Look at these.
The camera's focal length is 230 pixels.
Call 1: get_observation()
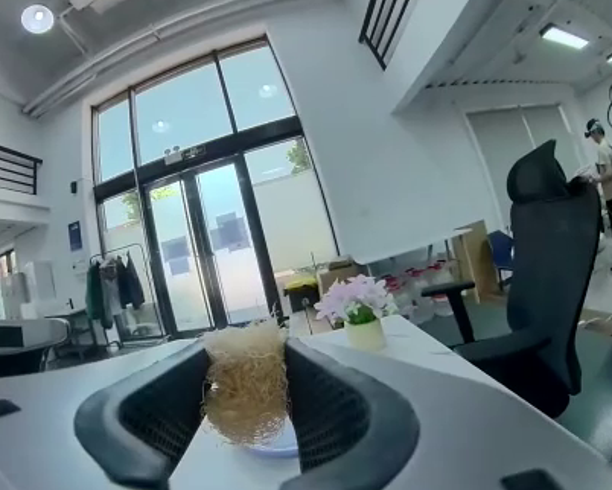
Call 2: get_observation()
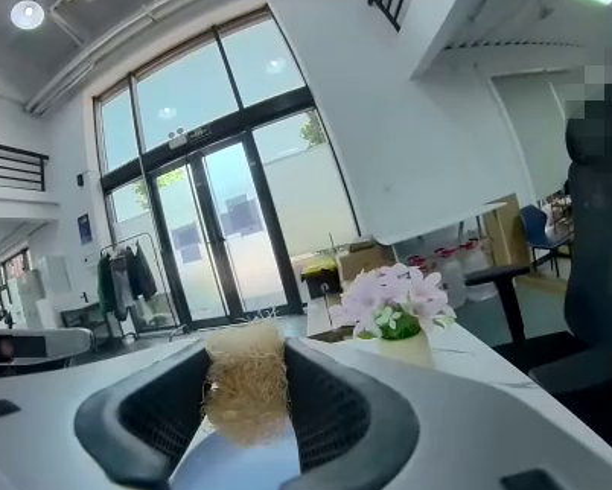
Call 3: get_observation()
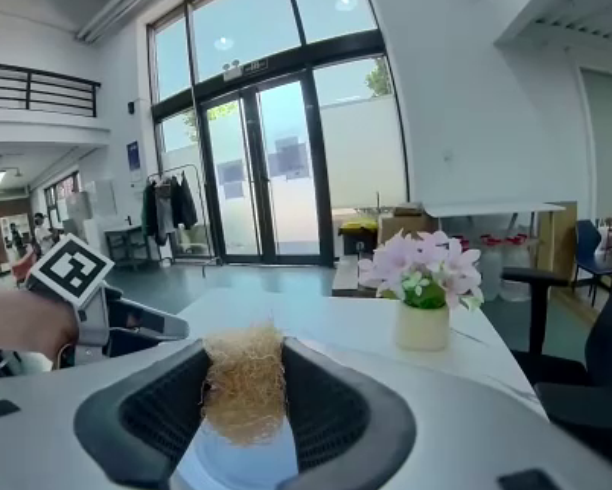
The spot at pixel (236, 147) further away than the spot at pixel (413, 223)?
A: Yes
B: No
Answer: A
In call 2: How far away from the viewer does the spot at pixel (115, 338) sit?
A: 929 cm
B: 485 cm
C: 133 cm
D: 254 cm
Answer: D
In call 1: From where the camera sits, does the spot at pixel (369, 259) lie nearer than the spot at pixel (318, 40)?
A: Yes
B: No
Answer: A
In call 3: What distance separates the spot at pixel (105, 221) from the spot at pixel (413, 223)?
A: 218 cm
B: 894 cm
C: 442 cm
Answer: C
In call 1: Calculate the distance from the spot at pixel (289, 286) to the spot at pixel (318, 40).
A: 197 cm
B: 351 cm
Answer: B
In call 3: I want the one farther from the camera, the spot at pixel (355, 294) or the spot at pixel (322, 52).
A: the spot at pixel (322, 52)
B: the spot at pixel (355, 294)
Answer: A
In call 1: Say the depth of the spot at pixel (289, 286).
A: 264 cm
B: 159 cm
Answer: A
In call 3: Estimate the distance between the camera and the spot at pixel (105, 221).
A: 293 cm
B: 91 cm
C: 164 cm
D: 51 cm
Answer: A
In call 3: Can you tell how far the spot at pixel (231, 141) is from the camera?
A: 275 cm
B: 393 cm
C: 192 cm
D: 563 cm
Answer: A
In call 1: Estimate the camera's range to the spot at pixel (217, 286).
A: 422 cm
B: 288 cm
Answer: B
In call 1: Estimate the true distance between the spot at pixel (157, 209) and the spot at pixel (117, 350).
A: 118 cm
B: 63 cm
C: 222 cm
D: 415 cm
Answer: C
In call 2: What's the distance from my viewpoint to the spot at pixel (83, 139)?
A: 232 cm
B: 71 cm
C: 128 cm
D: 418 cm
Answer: A
